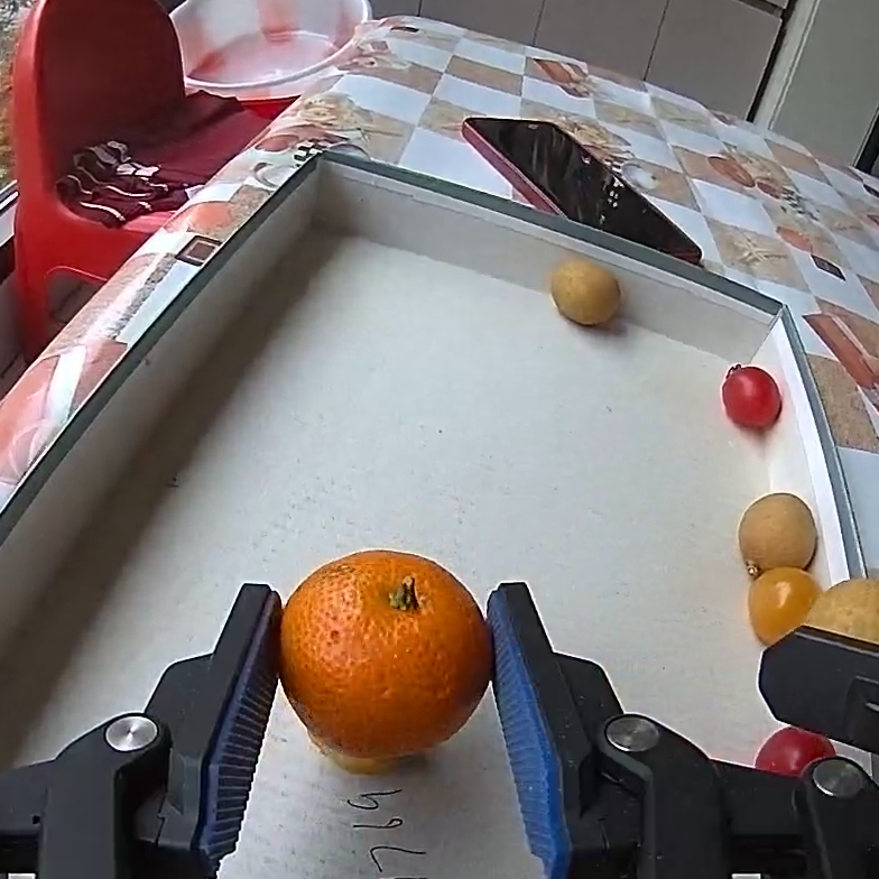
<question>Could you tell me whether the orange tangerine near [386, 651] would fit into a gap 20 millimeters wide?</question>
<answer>no</answer>
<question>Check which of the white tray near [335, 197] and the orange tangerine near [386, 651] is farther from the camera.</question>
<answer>the white tray</answer>
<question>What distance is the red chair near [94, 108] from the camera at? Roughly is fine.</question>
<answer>78 centimeters</answer>
